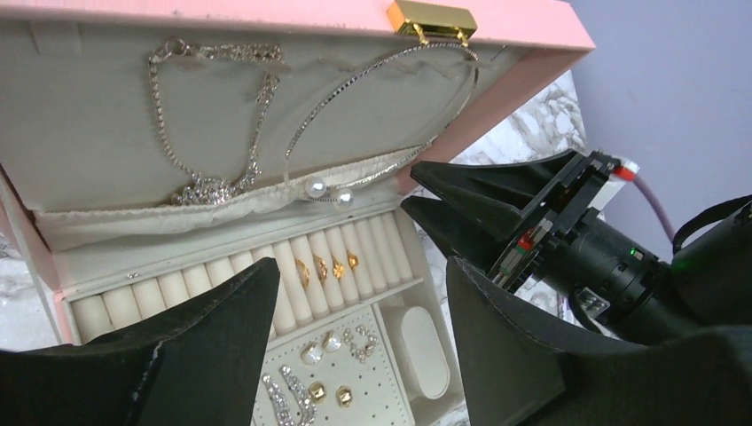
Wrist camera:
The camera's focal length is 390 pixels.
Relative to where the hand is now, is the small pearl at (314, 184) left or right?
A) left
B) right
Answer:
A)
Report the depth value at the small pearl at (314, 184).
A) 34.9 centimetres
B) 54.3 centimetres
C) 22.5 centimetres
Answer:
C)
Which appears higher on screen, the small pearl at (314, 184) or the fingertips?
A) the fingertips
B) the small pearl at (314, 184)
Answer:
B)
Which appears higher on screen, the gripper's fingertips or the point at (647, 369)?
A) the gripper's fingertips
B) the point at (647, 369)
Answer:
A)
